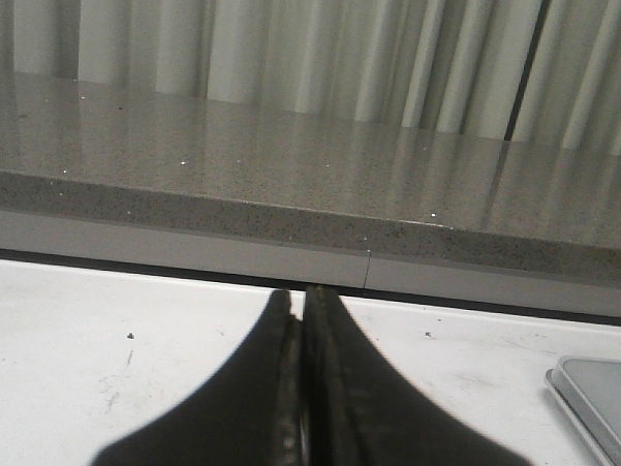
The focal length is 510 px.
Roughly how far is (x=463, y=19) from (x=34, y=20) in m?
0.900

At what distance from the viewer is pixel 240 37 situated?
3.486 feet

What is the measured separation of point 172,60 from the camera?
1.075 metres

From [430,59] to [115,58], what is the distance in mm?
677

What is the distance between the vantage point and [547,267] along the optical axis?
551 millimetres

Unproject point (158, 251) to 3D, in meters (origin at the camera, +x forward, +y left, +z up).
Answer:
(0.538, 0.161, -0.020)

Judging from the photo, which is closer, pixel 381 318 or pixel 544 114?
pixel 381 318

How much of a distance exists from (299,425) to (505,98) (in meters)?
1.178

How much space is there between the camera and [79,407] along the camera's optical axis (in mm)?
357

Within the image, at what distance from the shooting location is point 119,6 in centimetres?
103.7

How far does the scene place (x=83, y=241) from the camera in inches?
20.90

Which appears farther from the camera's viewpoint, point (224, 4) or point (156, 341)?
point (224, 4)

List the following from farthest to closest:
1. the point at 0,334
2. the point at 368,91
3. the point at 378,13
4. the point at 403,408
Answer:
the point at 368,91 → the point at 378,13 → the point at 0,334 → the point at 403,408

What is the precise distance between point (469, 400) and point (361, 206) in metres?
0.223

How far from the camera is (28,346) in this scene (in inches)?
15.96

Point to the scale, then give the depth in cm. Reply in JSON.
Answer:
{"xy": [600, 404], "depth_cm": 38.1}

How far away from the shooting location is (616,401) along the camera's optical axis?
38.7cm

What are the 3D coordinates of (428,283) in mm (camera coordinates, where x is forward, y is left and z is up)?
(561, -129, -55)
